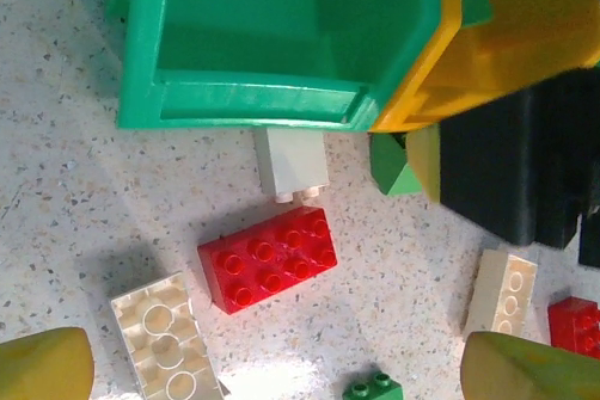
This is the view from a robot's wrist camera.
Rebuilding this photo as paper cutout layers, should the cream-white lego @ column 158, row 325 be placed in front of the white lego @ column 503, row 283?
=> Yes.
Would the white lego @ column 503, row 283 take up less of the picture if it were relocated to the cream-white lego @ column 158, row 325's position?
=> No.
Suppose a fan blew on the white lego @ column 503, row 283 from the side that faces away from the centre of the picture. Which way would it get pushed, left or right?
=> Left.
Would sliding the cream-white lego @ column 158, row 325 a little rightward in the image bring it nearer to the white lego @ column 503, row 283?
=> Yes.
